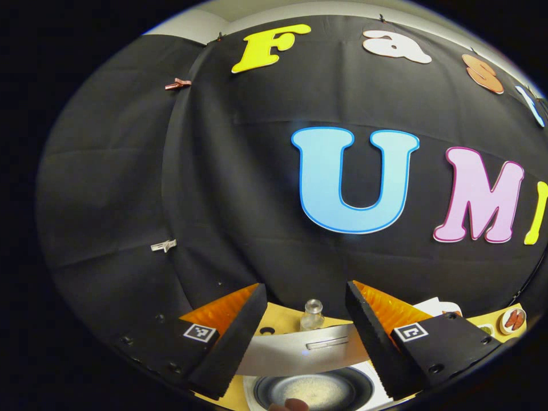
> What is the depth value of pixel <394, 86>? I need it in millimeters. Roughly is fine.
roughly 308 mm
> Find out if pixel <226, 206> is farther than 1000 mm from the camera
Reply YES or NO.
NO
> In this picture, how far from the camera is pixel <240, 236>? I need it in millimeters. Roughly is fine.
roughly 566 mm
> Camera distance of pixel <229, 308>? I need it in millimeters. Roughly is fine.
roughly 106 mm
> Work out how far pixel <191, 281> is from the camera's viewpoint. I need it in millimeters. Roughly is fine.
roughly 682 mm
> From where this photo was taken, how far away is pixel <436, 217>? I need it in millimeters. Roughly is fine.
roughly 328 mm
